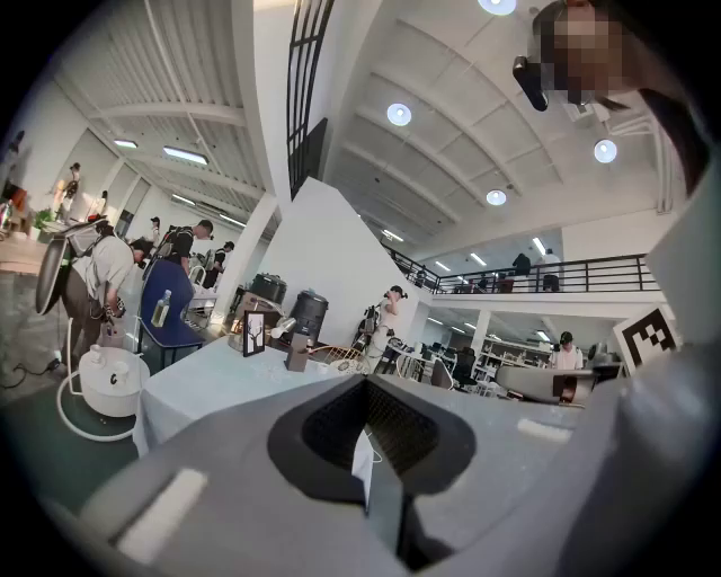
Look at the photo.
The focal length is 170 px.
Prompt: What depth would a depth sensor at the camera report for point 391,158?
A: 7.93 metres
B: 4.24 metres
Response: B: 4.24 metres

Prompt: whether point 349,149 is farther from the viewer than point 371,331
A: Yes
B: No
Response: A: Yes

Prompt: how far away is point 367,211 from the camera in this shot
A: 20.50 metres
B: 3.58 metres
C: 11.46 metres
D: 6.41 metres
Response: D: 6.41 metres

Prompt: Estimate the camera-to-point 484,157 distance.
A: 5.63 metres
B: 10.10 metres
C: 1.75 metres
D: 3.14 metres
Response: D: 3.14 metres

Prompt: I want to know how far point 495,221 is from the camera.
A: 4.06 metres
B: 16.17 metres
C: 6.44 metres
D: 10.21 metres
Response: A: 4.06 metres

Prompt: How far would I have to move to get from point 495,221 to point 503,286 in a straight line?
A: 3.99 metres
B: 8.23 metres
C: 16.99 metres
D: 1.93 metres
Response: D: 1.93 metres

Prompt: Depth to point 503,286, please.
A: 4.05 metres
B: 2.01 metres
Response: A: 4.05 metres

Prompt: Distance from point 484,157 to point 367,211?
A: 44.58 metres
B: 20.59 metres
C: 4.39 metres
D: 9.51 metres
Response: C: 4.39 metres

